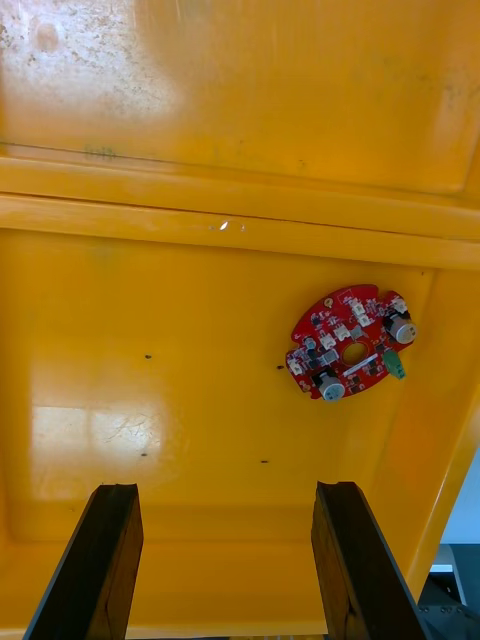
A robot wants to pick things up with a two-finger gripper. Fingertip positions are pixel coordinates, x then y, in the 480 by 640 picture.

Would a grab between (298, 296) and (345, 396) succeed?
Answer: Yes

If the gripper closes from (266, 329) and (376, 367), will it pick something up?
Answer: No

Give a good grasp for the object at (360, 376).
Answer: [[277, 317], [347, 399]]

